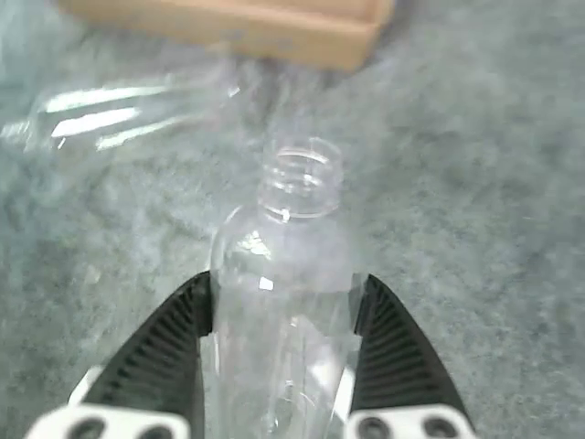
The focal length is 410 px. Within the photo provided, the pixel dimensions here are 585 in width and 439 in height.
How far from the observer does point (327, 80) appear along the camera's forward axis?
0.209 meters

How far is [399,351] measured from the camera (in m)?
0.099

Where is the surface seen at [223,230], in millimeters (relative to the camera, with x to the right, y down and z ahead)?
(-41, 5, 218)

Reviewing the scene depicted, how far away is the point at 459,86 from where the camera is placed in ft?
0.678

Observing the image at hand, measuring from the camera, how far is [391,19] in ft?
0.662

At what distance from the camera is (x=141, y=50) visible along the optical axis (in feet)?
0.702

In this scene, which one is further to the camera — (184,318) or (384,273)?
(384,273)

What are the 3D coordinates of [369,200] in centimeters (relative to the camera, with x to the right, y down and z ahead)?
(3.6, -1.0, 21.6)

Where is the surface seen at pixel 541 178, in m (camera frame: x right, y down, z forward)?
(0.121, -0.021, 0.209)

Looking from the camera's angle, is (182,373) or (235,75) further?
(235,75)

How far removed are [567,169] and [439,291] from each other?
88 millimetres

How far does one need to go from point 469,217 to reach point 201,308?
15.2 centimetres

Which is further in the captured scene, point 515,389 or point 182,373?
point 515,389

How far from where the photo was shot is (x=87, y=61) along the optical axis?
8.55 inches

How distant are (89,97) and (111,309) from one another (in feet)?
0.377

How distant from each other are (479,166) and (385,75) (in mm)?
67

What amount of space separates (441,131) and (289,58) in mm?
85

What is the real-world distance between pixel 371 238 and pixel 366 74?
0.083m

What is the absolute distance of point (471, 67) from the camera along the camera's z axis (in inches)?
8.09

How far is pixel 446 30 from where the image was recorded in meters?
0.203

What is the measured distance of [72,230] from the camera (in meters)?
0.226
